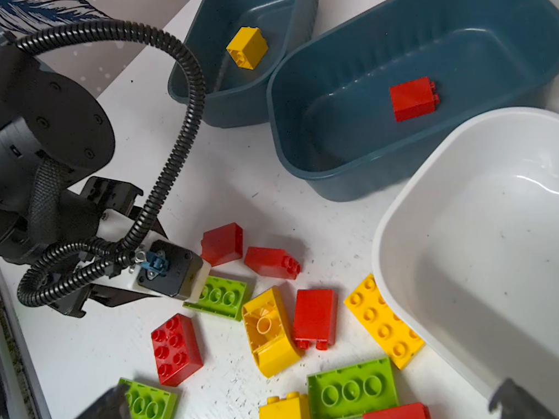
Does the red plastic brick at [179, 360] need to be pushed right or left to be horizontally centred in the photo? right
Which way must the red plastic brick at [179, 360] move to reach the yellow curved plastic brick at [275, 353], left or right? right
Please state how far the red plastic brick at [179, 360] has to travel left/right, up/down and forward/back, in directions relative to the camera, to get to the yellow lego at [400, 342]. right: 17.7 centimetres, up: 3.3 centimetres, back: 4.8 centimetres
